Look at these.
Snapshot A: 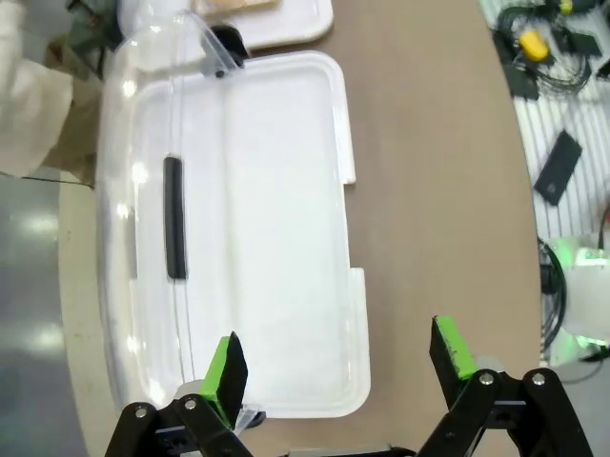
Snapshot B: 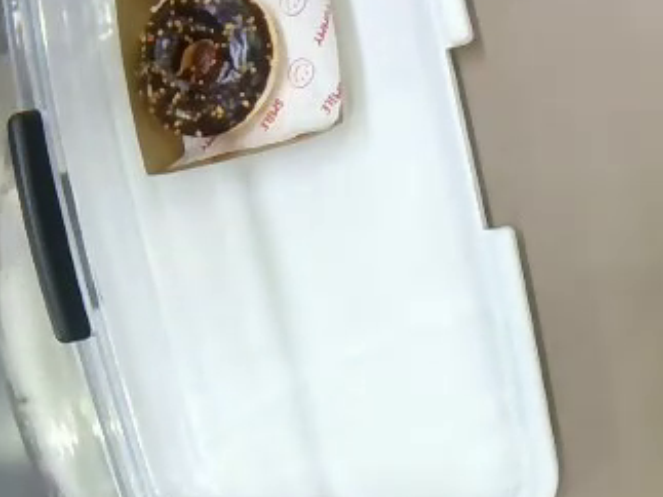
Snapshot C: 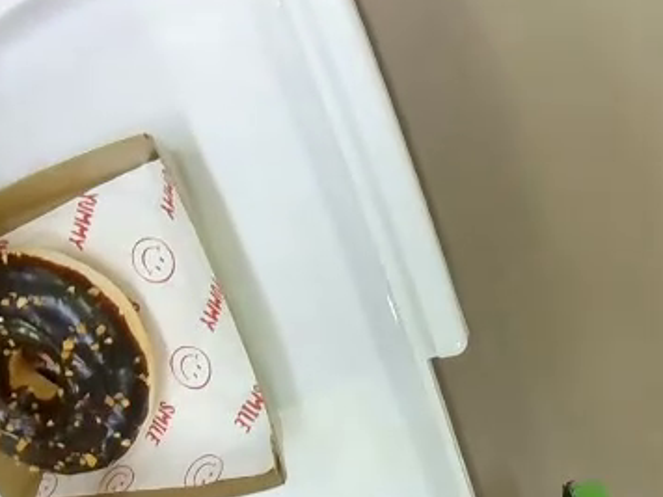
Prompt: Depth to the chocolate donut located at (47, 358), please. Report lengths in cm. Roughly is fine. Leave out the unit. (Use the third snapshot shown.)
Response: 23

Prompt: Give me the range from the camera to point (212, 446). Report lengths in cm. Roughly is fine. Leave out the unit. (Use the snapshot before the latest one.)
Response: 50

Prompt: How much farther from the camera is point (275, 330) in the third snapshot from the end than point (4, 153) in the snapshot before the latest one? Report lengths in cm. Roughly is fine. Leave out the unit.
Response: 13

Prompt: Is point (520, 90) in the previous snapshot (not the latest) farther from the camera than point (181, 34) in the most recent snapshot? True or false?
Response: True

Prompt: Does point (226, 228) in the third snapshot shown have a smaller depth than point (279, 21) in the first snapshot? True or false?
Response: True

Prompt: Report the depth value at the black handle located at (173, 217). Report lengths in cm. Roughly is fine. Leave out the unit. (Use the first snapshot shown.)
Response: 23

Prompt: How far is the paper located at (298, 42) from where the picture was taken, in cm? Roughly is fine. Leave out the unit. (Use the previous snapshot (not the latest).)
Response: 43

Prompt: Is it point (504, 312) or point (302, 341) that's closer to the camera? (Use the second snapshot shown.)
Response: point (504, 312)

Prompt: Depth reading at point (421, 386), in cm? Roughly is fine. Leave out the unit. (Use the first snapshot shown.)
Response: 39

